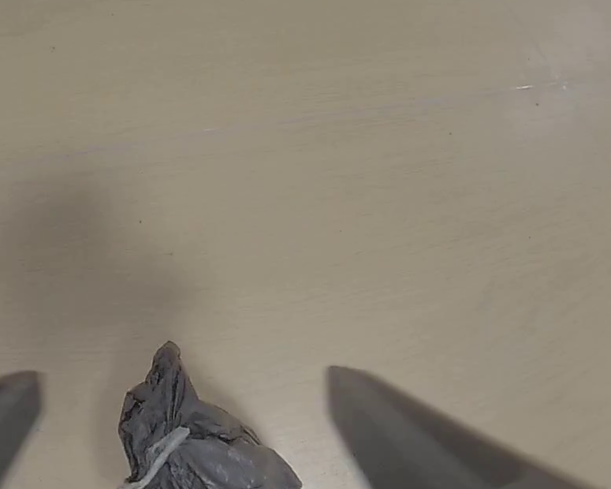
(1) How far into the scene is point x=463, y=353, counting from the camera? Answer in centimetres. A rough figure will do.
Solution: 30 centimetres.
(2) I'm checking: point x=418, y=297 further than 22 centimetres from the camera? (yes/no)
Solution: Yes.
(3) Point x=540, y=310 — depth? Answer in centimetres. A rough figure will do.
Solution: 32 centimetres.
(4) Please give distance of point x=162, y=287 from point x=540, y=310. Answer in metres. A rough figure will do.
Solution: 0.29 metres.
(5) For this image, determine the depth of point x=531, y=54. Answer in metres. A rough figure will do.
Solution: 0.43 metres.
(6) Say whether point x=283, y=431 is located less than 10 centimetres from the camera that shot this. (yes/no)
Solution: No.
